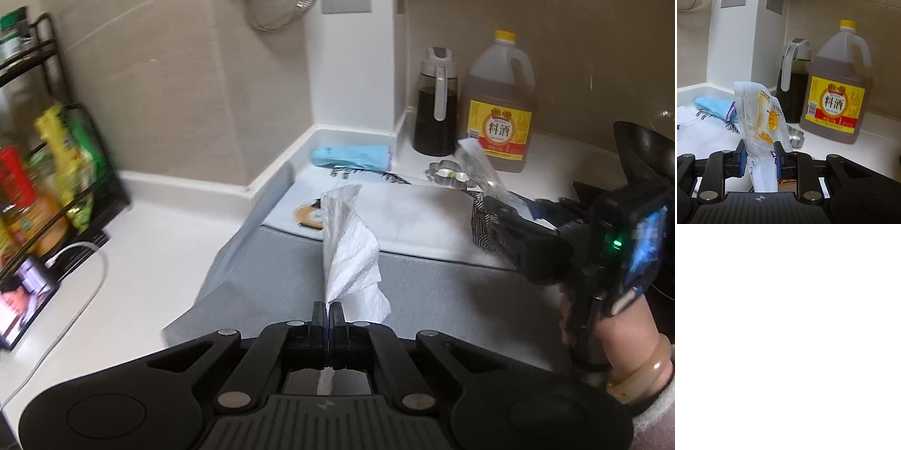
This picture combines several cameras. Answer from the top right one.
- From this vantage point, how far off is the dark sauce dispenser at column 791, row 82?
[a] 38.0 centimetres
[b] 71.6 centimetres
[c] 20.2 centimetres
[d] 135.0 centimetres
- [a] 38.0 centimetres
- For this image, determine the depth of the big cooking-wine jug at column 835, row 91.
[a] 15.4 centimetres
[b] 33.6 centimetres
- [b] 33.6 centimetres
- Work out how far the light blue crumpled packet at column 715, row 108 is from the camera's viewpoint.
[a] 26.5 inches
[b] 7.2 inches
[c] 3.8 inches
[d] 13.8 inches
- [d] 13.8 inches
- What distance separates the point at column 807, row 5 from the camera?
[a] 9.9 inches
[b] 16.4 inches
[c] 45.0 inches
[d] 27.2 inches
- [b] 16.4 inches
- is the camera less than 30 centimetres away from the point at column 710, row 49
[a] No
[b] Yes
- [a] No
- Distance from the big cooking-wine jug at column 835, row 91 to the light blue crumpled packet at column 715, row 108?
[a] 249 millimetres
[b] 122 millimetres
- [a] 249 millimetres
